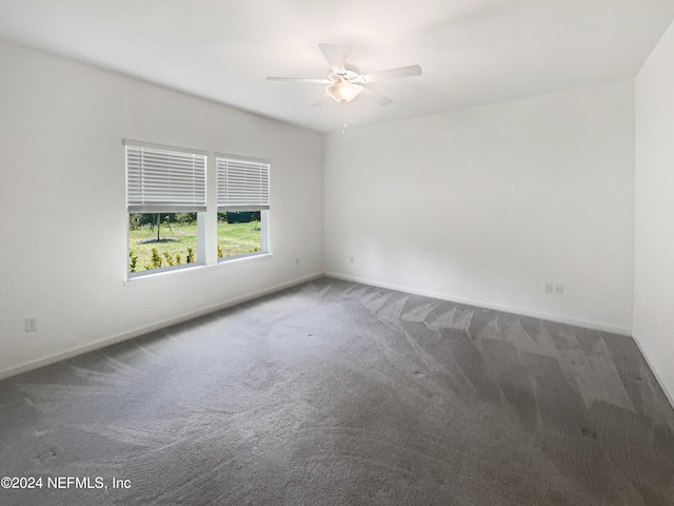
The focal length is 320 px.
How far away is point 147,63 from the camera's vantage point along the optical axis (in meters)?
2.88

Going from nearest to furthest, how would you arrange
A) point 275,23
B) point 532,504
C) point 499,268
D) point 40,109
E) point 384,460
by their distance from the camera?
point 532,504 → point 384,460 → point 275,23 → point 40,109 → point 499,268

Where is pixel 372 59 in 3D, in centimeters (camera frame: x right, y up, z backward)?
(31, 169, -280)

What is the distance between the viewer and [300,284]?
5.47m

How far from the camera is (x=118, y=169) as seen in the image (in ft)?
10.4

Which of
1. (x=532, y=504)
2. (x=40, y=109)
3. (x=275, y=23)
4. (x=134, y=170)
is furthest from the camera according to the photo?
(x=134, y=170)

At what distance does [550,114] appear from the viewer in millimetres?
3654

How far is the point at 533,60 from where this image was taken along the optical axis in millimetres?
2824

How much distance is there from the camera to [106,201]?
311 centimetres

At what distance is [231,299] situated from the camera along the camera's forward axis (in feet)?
14.4

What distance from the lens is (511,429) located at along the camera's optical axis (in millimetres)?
1987

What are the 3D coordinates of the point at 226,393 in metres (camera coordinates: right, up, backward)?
(-0.82, -1.04, -2.38)

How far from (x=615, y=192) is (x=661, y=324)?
155 centimetres

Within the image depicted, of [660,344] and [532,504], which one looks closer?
[532,504]

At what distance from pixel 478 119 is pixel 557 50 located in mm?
1533

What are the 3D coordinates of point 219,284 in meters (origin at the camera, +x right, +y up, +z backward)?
(-1.55, -0.41, -4.23)

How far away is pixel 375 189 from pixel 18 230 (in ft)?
14.0

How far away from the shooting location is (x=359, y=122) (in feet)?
16.4

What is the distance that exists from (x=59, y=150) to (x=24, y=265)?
1015mm

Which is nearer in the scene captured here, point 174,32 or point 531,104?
point 174,32

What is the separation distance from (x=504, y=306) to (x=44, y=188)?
5030 mm

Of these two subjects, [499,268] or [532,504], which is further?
[499,268]

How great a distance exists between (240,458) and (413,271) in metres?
3.72
